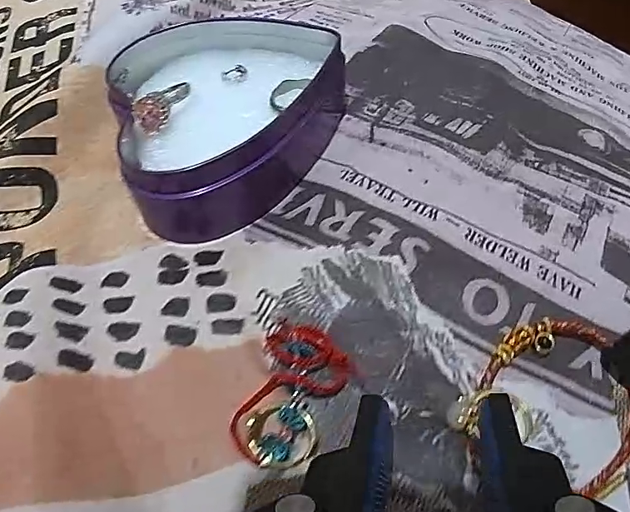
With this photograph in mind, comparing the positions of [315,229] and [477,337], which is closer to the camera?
[477,337]

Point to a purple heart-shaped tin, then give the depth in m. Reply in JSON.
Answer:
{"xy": [237, 171], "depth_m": 0.166}

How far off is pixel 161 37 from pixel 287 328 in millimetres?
147

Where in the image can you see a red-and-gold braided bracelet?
(621, 438)

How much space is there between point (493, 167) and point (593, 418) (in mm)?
104

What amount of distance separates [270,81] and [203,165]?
0.061m

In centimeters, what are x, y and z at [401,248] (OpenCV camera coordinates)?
(2.8, -0.3, 16.7)

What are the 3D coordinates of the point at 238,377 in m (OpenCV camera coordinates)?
(-0.023, 0.035, 0.147)

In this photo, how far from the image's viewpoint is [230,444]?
0.442ft

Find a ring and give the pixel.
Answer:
[163, 101]

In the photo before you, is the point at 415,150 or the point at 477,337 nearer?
the point at 477,337

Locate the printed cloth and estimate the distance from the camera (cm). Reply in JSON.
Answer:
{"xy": [521, 211], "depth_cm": 17.4}

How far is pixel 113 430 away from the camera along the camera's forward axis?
0.442 ft

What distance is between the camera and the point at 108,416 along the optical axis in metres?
0.137

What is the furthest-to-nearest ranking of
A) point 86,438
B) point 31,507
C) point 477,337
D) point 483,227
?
point 483,227 → point 477,337 → point 86,438 → point 31,507

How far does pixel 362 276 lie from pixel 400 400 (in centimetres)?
4.2

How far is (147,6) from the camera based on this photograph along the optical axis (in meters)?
0.250

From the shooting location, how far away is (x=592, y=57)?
24.5 centimetres

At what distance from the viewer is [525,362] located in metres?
0.142

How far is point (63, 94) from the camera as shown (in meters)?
0.208

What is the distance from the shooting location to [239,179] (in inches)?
6.61

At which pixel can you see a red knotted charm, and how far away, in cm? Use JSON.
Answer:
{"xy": [292, 390], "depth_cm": 14.3}
